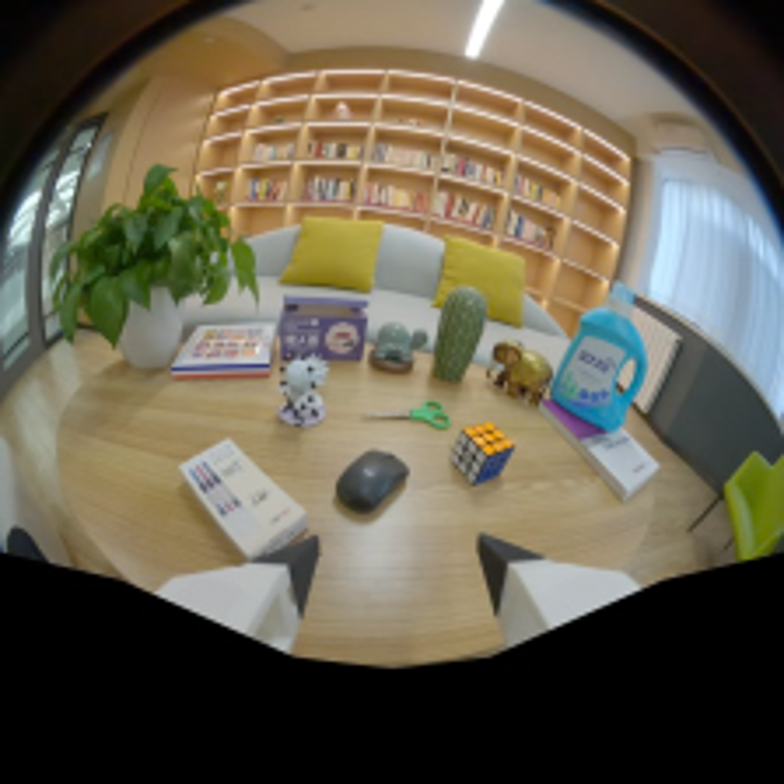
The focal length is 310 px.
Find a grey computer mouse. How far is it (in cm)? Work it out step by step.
Pixel: (372, 477)
Edges: (352, 462), (387, 497)
Apparent size = sqrt((387 - 352)**2 + (497 - 462)**2) = 49 px
Real size ~ 5.2 cm
Depth = focal length * real size / apparent size = 310 * 5.2 / 49 = 32.9 cm
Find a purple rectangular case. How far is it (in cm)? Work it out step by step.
Pixel: (323, 327)
Edges: (281, 329), (365, 329)
Apparent size = 365 - 281 = 84 px
Real size ~ 15.4 cm
Depth = focal length * real size / apparent size = 310 * 15.4 / 84 = 56.8 cm
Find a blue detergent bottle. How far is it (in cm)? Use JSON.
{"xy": [607, 365], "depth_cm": 44.6}
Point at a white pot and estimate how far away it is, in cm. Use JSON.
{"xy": [152, 330], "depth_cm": 39.7}
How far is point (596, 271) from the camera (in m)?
2.215
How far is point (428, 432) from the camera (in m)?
0.445
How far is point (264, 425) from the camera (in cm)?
39.6
